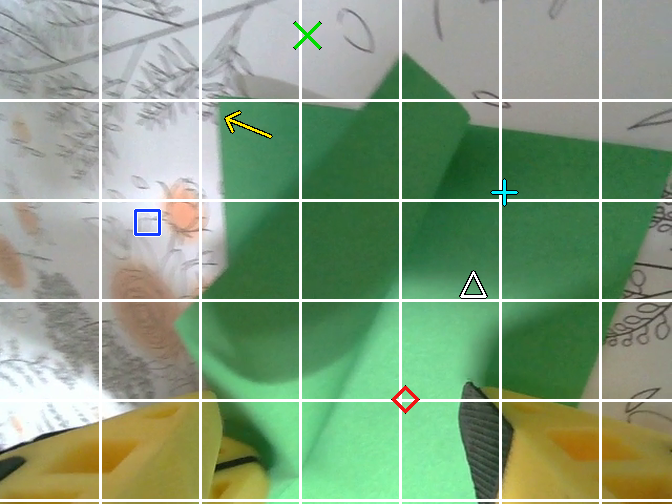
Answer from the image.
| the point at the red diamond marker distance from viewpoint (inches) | 4.4 |
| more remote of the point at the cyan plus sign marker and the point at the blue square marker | point at the blue square marker |
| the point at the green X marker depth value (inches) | 3.7 |
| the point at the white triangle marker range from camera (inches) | 3.7 |
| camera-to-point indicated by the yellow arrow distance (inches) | 4.4 |
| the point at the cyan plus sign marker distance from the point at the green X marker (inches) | 2.2 |
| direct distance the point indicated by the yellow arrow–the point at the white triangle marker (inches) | 3.1 |
